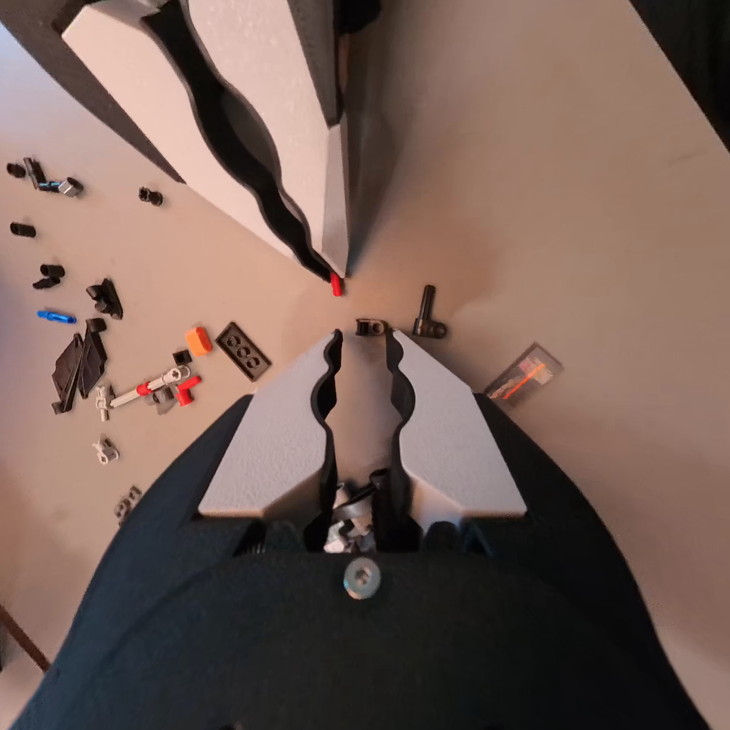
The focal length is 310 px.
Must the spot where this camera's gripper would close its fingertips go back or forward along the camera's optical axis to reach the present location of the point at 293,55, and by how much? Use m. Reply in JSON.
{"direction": "back", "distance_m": 0.075}

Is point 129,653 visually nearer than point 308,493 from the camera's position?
Yes

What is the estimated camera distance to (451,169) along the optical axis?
0.13 metres

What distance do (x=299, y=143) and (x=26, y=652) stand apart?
496 millimetres

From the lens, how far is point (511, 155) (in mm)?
128

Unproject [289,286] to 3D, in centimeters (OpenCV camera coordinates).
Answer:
(-4.0, -4.1, 16.1)

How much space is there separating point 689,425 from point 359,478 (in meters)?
0.16

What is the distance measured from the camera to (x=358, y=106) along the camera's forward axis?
0.14 meters

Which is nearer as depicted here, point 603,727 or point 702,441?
point 603,727

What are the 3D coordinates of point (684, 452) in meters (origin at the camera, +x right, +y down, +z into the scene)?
(0.142, 0.039, 0.137)

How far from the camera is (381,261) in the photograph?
0.15 m

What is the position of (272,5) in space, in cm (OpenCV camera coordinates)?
(-2.1, -8.2, 7.0)

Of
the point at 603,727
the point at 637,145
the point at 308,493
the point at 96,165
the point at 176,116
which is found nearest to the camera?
the point at 603,727

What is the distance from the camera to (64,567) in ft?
0.82

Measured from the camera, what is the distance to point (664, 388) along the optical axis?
0.437 feet

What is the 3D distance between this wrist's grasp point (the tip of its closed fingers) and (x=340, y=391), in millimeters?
36

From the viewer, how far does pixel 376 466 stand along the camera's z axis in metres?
0.17

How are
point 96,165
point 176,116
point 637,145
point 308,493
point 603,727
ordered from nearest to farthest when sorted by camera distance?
point 603,727
point 308,493
point 176,116
point 637,145
point 96,165

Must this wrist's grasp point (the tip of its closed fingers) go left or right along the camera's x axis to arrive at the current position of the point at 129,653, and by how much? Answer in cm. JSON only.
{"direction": "left", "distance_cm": 3.2}

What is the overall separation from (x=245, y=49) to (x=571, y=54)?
12.2 centimetres

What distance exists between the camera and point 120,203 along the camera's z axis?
17.1cm

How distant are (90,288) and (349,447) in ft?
0.58

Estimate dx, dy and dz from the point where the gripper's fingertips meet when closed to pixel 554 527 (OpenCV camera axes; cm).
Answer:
(3.7, 4.7, -9.2)

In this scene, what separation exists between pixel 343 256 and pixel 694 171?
0.14 m

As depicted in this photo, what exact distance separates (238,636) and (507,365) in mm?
139

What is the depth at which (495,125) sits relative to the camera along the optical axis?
127 mm

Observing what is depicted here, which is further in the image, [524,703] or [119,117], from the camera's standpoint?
[119,117]
